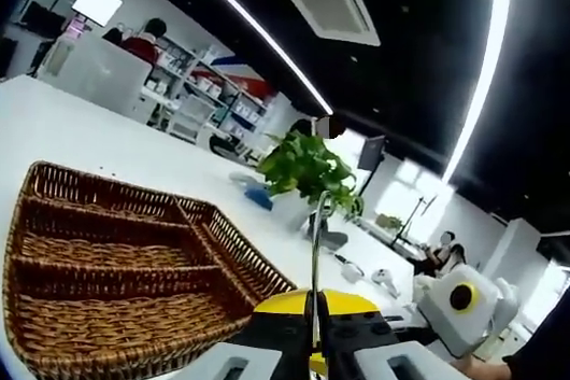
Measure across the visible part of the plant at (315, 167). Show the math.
Physical size ~ 20.3 cm
Edge pixels: (306, 199), (323, 143)
Size in pixels = sqrt((323 - 306)**2 + (199 - 143)**2) = 59 px
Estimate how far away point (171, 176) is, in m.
0.530
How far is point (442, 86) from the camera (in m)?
2.510
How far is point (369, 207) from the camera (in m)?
5.049
